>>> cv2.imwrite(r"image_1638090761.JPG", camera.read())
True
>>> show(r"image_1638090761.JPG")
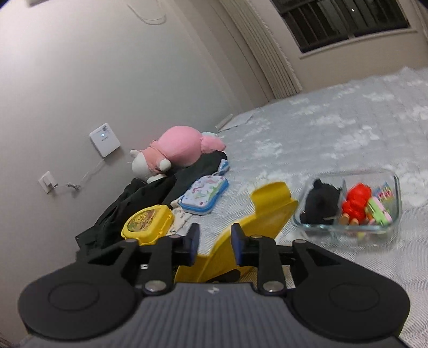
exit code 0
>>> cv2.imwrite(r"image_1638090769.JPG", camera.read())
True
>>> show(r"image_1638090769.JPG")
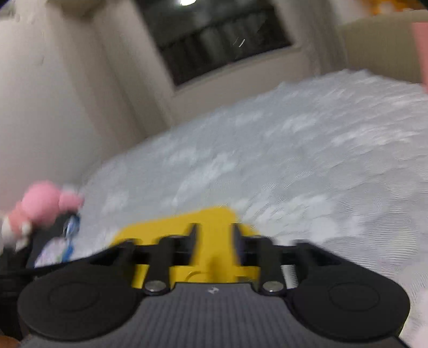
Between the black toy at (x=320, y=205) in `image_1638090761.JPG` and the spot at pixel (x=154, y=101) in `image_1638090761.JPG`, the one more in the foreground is the black toy at (x=320, y=205) in `image_1638090761.JPG`.
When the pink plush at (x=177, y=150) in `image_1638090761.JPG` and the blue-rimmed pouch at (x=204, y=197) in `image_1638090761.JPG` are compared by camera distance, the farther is the pink plush.
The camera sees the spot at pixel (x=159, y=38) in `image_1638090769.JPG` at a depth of 1736mm.
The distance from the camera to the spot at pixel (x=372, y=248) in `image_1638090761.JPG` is 220mm.
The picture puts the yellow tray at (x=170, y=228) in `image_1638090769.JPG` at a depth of 237mm.
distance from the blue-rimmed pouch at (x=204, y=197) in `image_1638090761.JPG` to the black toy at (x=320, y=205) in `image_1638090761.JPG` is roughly 362mm
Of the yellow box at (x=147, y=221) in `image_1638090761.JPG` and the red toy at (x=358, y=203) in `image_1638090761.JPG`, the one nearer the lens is the red toy.
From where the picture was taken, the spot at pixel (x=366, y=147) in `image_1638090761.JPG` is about 422mm away.
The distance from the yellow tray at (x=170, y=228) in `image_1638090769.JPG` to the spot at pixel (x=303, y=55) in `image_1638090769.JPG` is 2144mm.
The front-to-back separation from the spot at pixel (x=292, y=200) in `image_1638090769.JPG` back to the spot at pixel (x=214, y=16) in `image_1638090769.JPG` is 1342mm.
